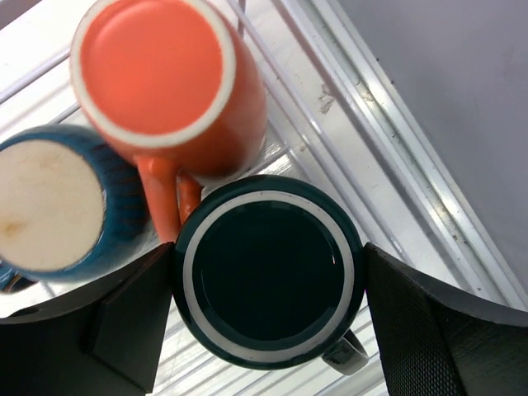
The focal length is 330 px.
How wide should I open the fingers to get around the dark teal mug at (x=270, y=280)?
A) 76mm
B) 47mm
A

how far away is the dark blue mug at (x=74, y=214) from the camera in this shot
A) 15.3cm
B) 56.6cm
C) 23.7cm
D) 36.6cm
A

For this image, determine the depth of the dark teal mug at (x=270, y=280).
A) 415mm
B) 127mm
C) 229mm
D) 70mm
B

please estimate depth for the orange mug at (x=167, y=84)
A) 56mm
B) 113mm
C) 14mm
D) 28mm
B

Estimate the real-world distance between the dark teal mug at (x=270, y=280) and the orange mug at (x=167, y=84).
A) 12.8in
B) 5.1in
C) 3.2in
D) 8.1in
C

